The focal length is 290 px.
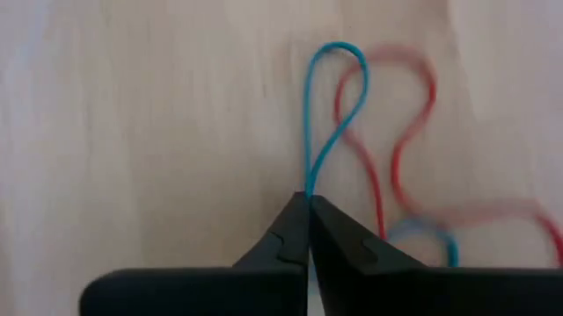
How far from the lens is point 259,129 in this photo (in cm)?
10.9

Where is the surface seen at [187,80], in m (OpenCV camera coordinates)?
(-0.036, -0.030, 0.107)

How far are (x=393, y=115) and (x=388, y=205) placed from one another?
36mm

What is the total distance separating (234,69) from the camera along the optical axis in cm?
10.9

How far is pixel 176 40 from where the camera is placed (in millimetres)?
108

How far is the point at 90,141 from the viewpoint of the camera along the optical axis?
103 mm

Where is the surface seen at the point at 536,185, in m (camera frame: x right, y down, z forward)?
(0.106, 0.011, 0.118)

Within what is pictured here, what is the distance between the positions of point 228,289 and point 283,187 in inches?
2.95

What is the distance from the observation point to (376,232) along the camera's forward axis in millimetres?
111

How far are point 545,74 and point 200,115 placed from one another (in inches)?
5.71

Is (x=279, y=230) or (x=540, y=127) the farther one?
(x=540, y=127)

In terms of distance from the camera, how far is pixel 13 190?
10.0 centimetres

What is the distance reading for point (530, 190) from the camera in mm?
118

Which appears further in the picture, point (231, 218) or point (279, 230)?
point (231, 218)

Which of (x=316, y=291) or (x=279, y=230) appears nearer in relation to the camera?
(x=279, y=230)

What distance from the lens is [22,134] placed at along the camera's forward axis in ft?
0.333

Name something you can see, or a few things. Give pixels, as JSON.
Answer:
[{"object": "red band", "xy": [400, 149]}, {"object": "blue rubber band", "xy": [333, 115]}]
